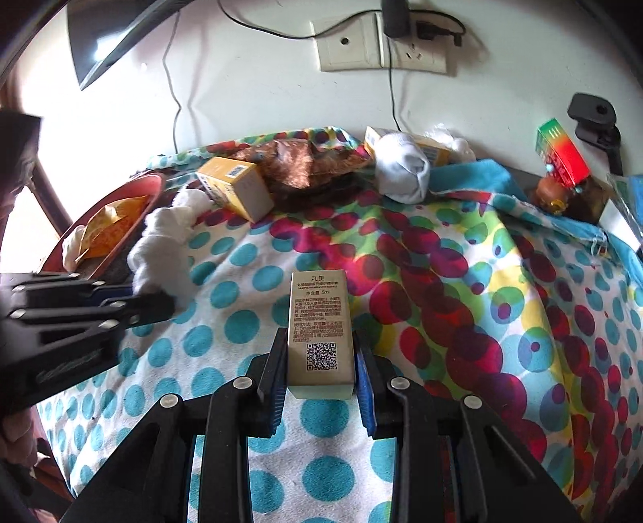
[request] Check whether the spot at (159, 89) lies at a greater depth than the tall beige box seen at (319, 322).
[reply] Yes.
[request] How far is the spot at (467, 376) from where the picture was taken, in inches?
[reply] 4.4
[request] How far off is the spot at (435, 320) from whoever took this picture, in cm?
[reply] 13.8
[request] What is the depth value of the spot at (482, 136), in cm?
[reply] 29.0
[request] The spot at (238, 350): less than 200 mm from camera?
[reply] Yes.
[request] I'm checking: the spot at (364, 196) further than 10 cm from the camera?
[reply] Yes.
